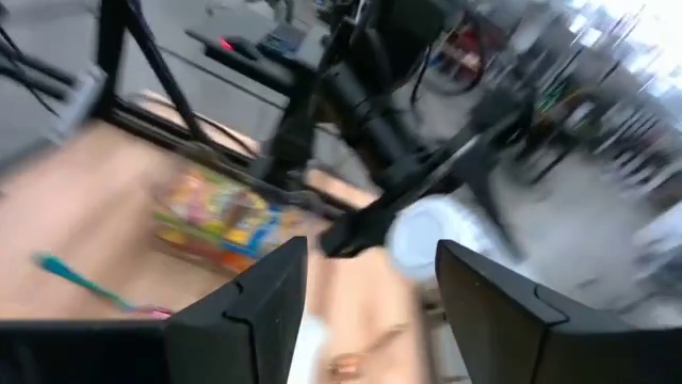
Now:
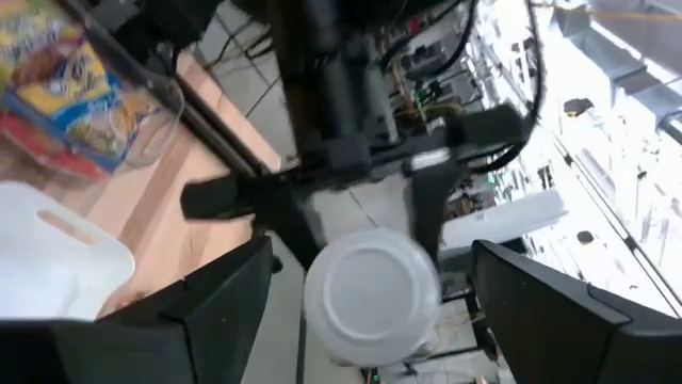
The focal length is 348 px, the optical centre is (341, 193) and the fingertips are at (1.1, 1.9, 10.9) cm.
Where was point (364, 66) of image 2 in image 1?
[393, 113]
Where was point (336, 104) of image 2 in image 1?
[383, 144]
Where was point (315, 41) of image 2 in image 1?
[355, 114]
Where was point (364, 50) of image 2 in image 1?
[390, 104]
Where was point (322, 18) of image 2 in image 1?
[356, 100]
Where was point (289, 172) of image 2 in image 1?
[377, 201]
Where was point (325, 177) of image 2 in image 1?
[402, 194]
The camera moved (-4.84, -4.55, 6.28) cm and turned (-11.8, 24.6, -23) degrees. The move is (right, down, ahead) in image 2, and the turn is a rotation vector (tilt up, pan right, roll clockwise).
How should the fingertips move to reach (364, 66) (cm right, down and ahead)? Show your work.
Match in image 1: (393, 113)
Lens distortion: small
Corrected for the turn = (393, 113) rotated by (11.8, -24.6, 23) degrees = (288, 31)
Disparity in x = 288 - 364 = -76 px
Pixels from centre = 288 - 341 = -53 px
Depth = (focal length * move right - pixels from centre * move ahead) / disparity = (348 * (-4.84) - (-53) * 6.28) / (-76) = (-1684.32 - (-332.84)) / (-76) = -1351.48 / (-76) = 17.8 cm
Right of the camera = (x - centre x) * depth / focal length = (364 - 341) * 17.8 / 348 = 1.2 cm
Down from the camera = (y - centre y) * depth / focal length = (66 - 193) * 17.8 / 348 = -6.5 cm
Offset = (right, down, depth) - fingertips = (1.2, -6.5, 17.8) - (1.1, 1.9, 10.9) = (0.1, -8.4, 6.9) cm
Between the fingers? no
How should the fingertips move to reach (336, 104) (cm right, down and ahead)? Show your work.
Match in image 1: (383, 144)
Lens distortion: small
Corrected for the turn = (383, 144) rotated by (11.8, -24.6, 23) degrees = (265, 57)
Disparity in x = 265 - 336 = -71 px
Pixels from centre = 265 - 341 = -76 px
Depth = (focal length * move right - pixels from centre * move ahead) / disparity = (348 * (-4.84) - (-76) * 6.28) / (-71) = (-1684.32 - (-477.28)) / (-71) = -1207.04 / (-71) = 17.0 cm
Right of the camera = (x - centre x) * depth / focal length = (336 - 341) * 17.0 / 348 = -0.2 cm
Down from the camera = (y - centre y) * depth / focal length = (104 - 193) * 17.0 / 348 = -4.3 cm
Offset = (right, down, depth) - fingertips = (-0.2, -4.3, 17.0) - (1.1, 1.9, 10.9) = (-1.3, -6.2, 6.1) cm
Between the fingers? no
